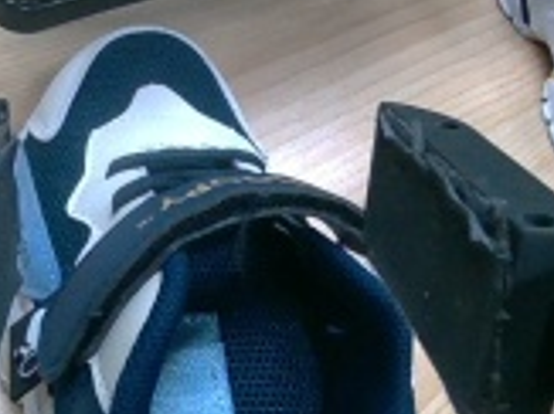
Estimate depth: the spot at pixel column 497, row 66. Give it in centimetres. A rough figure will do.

Approximately 39 cm.

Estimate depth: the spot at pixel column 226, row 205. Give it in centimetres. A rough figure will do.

Approximately 15 cm.

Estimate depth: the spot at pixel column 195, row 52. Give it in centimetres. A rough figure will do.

Approximately 24 cm.

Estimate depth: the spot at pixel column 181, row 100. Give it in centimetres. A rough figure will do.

Approximately 23 cm.

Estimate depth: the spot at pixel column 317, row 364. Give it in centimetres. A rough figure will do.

Approximately 18 cm.

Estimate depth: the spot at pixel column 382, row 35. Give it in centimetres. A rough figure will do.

Approximately 36 cm.

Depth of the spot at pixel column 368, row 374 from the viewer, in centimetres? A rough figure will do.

I'd estimate 17 cm.

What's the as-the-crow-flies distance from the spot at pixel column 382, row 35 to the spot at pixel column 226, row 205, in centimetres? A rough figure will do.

Around 24 cm.

